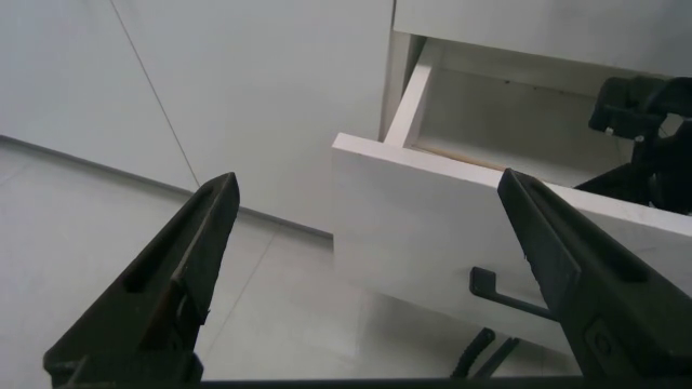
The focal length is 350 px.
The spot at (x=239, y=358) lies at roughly 65 cm from the camera.
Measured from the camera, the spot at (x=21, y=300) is 73 cm away.
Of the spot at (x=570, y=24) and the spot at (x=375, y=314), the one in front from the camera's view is the spot at (x=570, y=24).
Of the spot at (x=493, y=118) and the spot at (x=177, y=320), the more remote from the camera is the spot at (x=493, y=118).
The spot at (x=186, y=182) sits 76 cm from the camera.
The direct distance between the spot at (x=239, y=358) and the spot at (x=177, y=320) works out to 65 cm.
